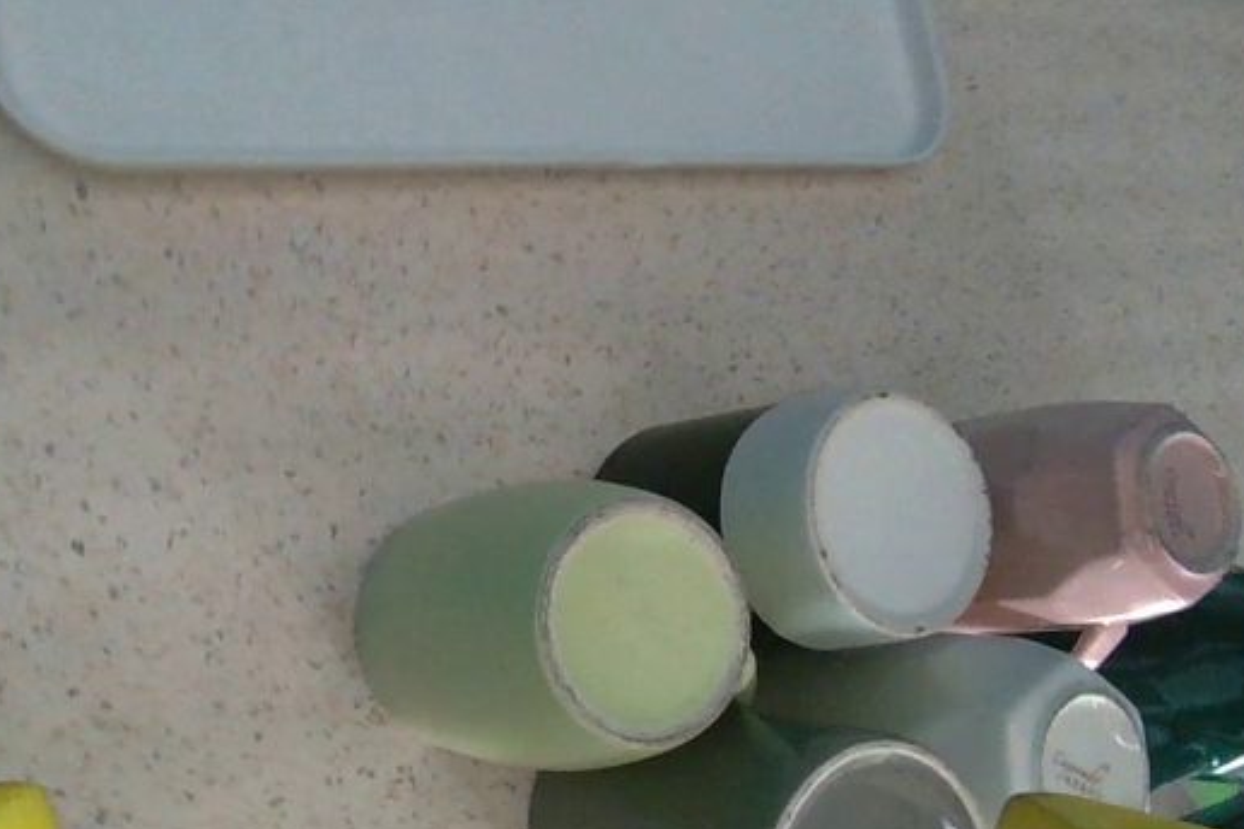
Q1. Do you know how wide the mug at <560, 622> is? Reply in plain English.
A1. About 6.8 cm.

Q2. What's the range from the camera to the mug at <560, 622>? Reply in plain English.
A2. Around 20.6 cm.

